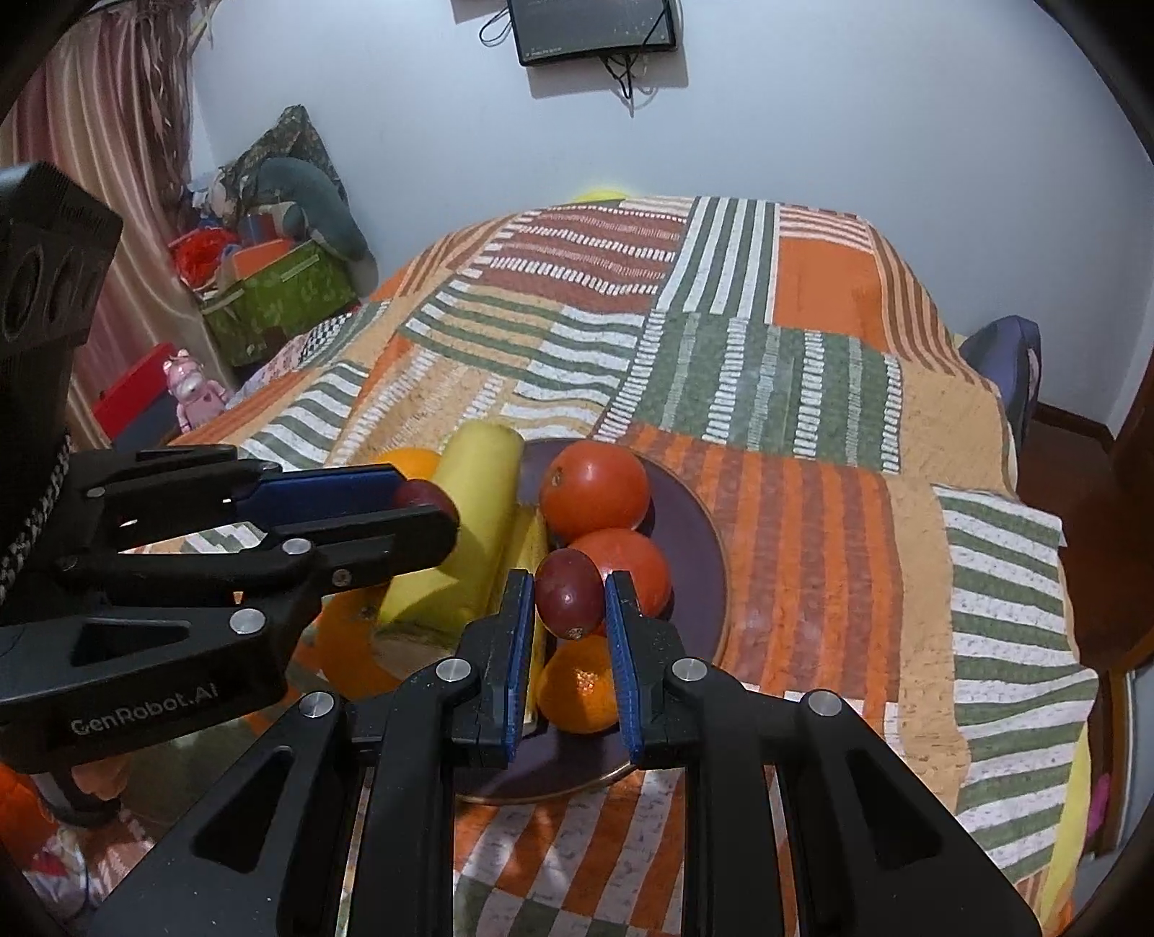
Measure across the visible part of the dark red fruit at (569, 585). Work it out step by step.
Actual size ≈ 2.6 cm
Opposite edges: (569, 549), (569, 638)
Apparent size = 638 - 549 = 89 px
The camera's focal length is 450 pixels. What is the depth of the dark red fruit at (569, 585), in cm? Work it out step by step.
Depth = focal length · actual size / apparent size = 450 · 2.6 / 89 = 13.1 cm
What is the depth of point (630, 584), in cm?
11.0
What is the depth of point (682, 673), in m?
0.08
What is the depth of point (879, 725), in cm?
12.5
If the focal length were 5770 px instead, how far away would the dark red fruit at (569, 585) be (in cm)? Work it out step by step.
Depth = focal length · actual size / apparent size = 5770 · 2.6 / 89 = 168.6 cm
